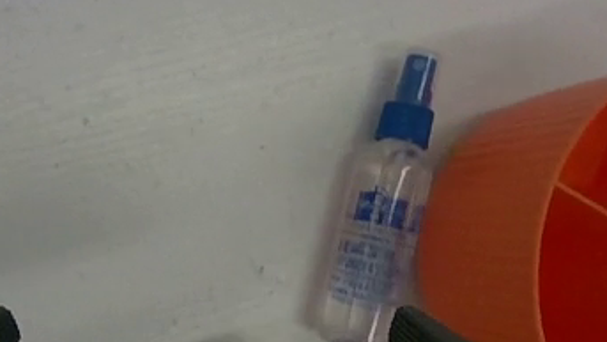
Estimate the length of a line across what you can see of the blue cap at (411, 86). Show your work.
Physical span ≈ 3.8 cm
Endpoints: (402, 138), (418, 51)
Span in pixels = sqrt((418 - 402)^2 + (138 - 51)^2) = 88 px
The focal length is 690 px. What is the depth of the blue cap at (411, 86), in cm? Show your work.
Depth = focal length * physical span / span in pixels = 690 * 3.8 / 88 = 29.8 cm
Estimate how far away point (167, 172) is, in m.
0.292
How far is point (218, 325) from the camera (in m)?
0.303
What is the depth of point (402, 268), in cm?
30.0
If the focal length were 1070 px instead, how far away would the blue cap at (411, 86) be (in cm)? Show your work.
Depth = focal length * physical span / span in pixels = 1070 * 3.8 / 88 = 46.2 cm
